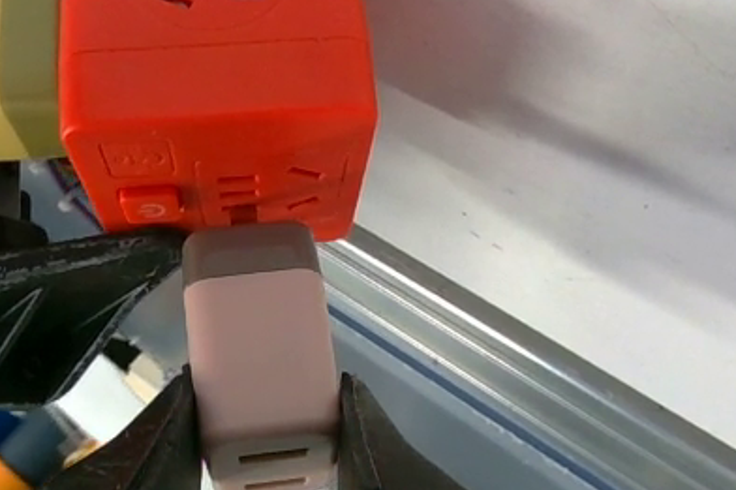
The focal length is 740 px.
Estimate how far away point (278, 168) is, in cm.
14.8
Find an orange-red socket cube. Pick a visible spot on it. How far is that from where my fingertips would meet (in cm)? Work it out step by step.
Where the fingertips would meet: pixel (271, 390), depth ~ 14.9 cm
Orange-red socket cube: pixel (218, 85), depth ~ 13.2 cm
Forward = object depth - fingertip depth = 13.2 - 14.9 = -1.7 cm
Right of the fingertips ~ -0.9 cm
Down from the fingertips ~ -5.7 cm
Distance = sqrt(forward**2 + right**2 + down**2) = sqrt((-1.7)**2 + (-0.9)**2 + (-5.7)**2) = 6.0 cm
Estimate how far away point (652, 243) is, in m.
0.174
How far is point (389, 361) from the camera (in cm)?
34.5
